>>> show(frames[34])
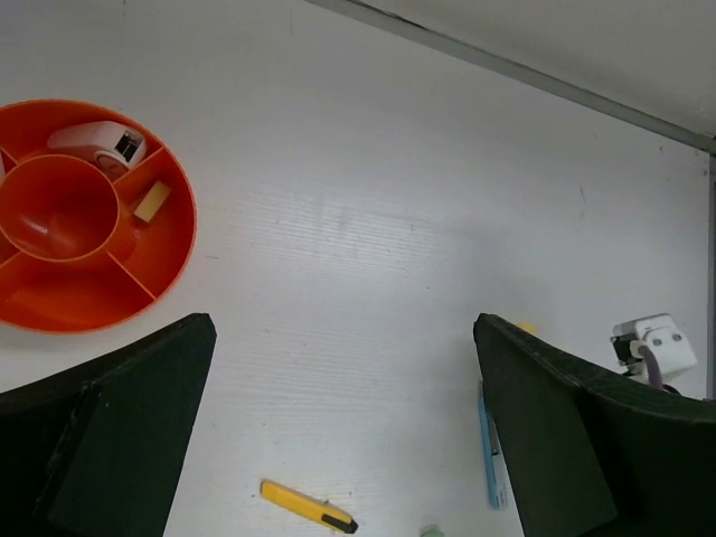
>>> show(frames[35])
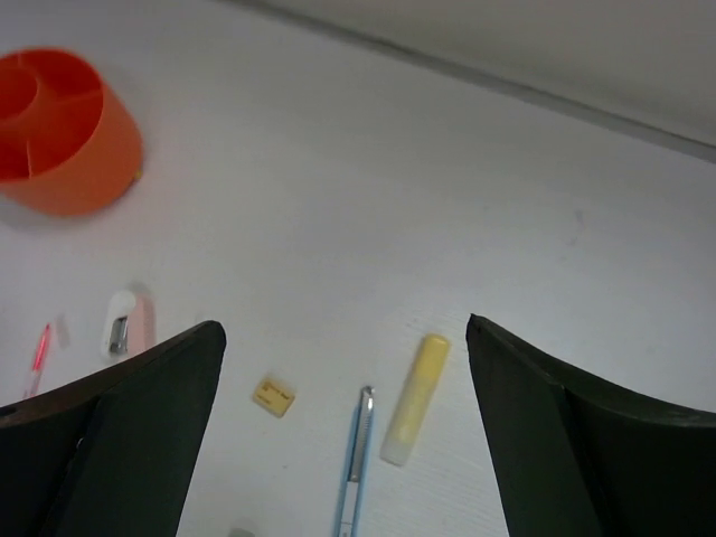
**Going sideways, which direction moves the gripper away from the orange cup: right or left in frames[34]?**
right

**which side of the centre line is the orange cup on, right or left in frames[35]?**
left

